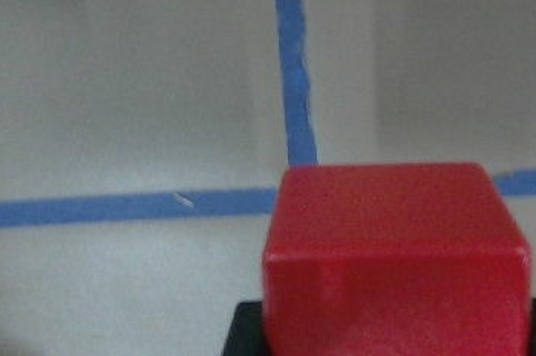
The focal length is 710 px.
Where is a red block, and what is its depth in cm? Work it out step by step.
Pixel: (398, 265)
Edges: (265, 306), (529, 306)
Apparent size = 529 - 265 = 264 px
Real size ≈ 5.0 cm
Depth = focal length * real size / apparent size = 710 * 5.0 / 264 = 13.4 cm
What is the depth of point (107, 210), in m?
0.244
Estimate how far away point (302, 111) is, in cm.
23.4
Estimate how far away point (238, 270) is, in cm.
24.9
